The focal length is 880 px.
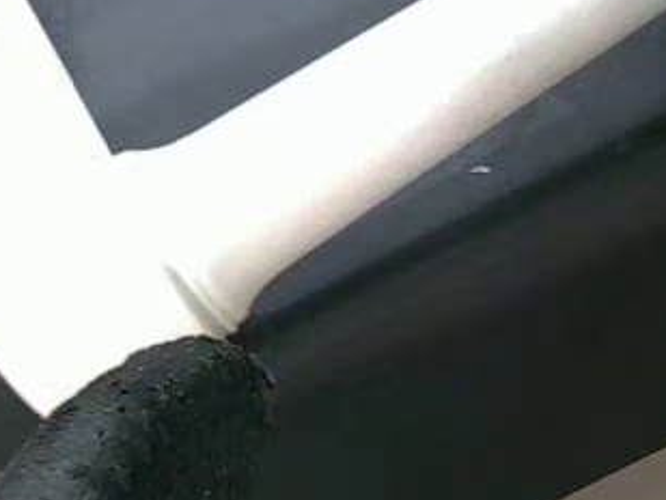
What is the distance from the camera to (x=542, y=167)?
0.24 m

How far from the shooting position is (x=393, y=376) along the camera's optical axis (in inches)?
8.99

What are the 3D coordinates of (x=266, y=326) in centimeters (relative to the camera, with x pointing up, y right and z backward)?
(-2.0, -1.7, -23.0)

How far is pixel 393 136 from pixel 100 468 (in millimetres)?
149

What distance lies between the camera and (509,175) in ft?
0.78

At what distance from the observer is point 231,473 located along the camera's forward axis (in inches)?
3.69

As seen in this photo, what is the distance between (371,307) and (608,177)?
0.07 m

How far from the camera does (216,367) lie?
92 mm

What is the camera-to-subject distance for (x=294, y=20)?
1.139 ft

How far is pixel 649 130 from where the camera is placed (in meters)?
0.23

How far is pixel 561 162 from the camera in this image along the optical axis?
23.6 centimetres

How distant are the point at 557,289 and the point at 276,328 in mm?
74

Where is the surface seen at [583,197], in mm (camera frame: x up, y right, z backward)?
(14, 67, -230)

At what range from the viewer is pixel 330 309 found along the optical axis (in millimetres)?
230

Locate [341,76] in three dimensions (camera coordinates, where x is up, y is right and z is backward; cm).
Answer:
(4.2, 0.2, -21.3)

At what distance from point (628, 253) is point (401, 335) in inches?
2.53
